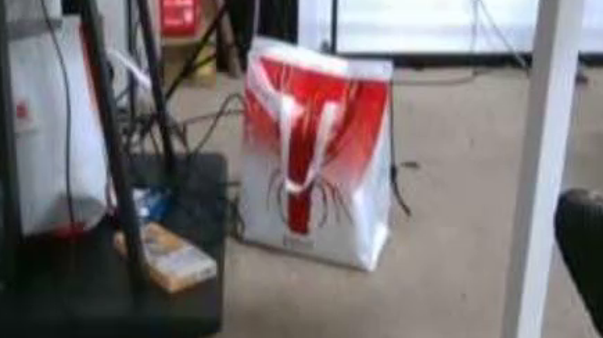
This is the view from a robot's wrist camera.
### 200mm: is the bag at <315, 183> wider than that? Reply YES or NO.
YES

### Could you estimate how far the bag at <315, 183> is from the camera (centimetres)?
Looks like 132.4cm.

